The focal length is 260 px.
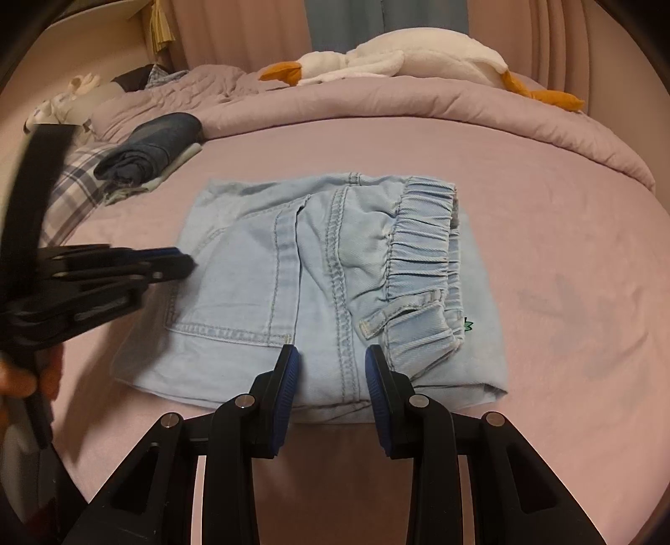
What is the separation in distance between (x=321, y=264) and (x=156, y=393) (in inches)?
5.10

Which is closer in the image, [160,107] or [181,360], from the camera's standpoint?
[181,360]

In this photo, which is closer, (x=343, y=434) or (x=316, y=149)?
(x=343, y=434)

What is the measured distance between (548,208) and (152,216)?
51.6 cm

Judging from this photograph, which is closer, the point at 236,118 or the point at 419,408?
the point at 419,408

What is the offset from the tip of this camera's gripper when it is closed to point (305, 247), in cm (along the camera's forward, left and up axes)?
(2.0, 1.8, 6.0)

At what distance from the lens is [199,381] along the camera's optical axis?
4.77 inches

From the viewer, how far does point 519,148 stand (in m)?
0.302

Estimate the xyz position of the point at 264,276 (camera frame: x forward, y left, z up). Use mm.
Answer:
(149, 41, 6)

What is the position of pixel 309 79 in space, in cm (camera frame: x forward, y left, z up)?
(48.0, 6.0, 50.3)

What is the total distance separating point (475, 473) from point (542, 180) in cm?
35.2

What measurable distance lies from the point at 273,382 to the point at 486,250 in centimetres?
17.8

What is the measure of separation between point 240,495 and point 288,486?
0.255 feet

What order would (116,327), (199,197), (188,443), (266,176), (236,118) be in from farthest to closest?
(236,118), (266,176), (199,197), (116,327), (188,443)

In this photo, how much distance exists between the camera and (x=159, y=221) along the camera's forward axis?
0.958 ft

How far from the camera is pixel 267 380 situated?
90 millimetres

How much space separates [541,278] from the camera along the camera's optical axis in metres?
0.152

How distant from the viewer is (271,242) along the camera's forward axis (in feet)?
0.516

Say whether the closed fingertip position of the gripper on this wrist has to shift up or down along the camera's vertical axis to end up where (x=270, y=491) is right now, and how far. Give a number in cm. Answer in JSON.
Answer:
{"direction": "down", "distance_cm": 6.5}

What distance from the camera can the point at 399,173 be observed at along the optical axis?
265 millimetres

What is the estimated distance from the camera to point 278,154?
14.06 inches

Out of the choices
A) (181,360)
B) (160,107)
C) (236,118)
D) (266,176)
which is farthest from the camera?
(160,107)

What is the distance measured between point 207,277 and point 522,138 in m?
0.548

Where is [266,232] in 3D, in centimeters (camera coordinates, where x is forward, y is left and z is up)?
(16.1, 4.3, 3.5)

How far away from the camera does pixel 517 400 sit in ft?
0.350

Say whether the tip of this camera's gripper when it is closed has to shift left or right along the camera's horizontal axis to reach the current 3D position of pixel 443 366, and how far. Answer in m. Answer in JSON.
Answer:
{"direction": "right", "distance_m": 0.049}

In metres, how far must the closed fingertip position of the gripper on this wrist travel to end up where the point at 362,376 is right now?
0.017
